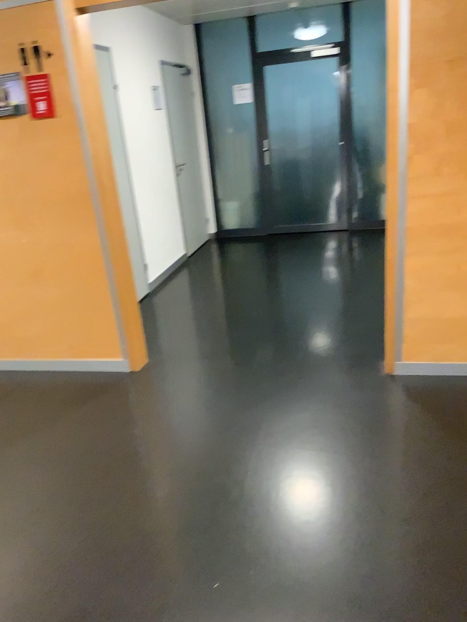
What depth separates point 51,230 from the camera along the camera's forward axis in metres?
3.06

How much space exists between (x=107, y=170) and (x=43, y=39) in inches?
28.4

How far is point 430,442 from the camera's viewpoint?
2246 millimetres

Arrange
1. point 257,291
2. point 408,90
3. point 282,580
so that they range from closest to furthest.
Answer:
point 282,580 < point 408,90 < point 257,291

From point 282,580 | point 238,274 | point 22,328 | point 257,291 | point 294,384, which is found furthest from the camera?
point 238,274

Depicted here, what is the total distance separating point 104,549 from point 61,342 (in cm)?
173

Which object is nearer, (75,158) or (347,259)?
(75,158)

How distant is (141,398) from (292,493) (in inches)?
45.4

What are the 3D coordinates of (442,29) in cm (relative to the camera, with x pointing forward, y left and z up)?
(228, -93, 121)

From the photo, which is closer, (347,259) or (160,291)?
(160,291)

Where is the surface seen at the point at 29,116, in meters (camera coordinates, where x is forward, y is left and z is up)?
(2.83, 1.11, 1.03)

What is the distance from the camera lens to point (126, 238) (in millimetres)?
3023

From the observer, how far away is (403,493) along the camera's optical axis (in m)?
1.97

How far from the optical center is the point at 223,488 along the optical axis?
6.89ft

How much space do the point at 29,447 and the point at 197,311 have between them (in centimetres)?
185

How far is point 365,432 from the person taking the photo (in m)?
2.37

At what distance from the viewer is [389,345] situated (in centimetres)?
282

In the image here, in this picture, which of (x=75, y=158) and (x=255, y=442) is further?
(x=75, y=158)

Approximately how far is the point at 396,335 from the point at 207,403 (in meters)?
1.08

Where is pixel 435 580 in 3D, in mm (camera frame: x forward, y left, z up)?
(1603, -628, -857)

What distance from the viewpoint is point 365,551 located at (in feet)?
5.66

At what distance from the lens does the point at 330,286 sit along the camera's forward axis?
4.30 metres

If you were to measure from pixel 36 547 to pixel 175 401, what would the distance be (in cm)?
107
